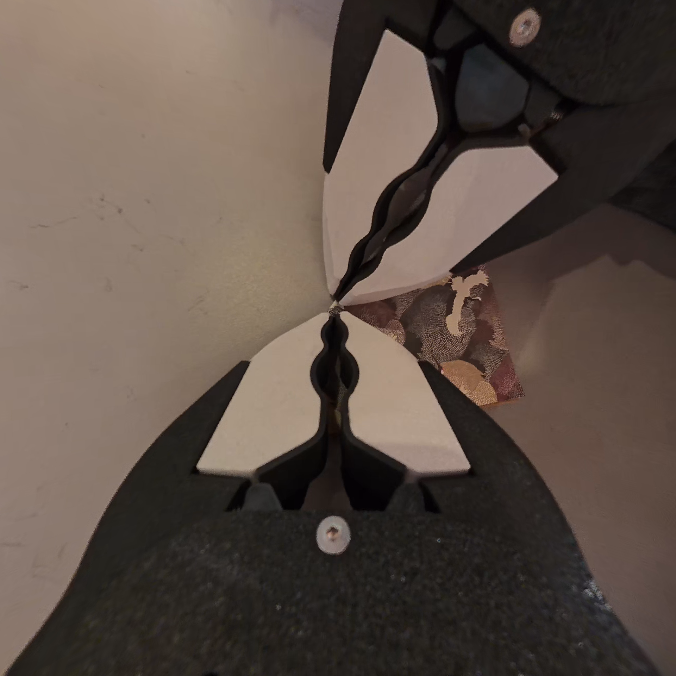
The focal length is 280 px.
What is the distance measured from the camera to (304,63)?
0.556ft

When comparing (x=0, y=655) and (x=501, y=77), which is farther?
(x=0, y=655)

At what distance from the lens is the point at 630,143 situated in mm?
71

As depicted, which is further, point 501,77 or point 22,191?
point 22,191

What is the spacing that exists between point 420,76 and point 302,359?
0.090 metres

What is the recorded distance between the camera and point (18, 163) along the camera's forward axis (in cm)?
14.5

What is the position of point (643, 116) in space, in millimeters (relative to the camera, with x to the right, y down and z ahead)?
(73, -53, 68)

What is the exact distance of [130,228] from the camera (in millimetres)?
145

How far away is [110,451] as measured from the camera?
129mm

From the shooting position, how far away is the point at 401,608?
1.62 inches

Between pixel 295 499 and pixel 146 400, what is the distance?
84 millimetres

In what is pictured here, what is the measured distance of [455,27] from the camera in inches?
2.84

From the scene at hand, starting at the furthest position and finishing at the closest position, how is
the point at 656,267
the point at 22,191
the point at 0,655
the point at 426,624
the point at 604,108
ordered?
the point at 656,267, the point at 22,191, the point at 0,655, the point at 604,108, the point at 426,624

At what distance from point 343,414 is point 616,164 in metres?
0.097

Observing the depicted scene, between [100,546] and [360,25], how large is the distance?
138 millimetres

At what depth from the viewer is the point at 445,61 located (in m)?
0.088

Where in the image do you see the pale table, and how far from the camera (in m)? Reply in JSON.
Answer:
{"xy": [146, 219], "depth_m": 0.147}

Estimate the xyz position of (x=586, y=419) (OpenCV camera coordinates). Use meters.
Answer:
(0.133, 0.044, 0.152)
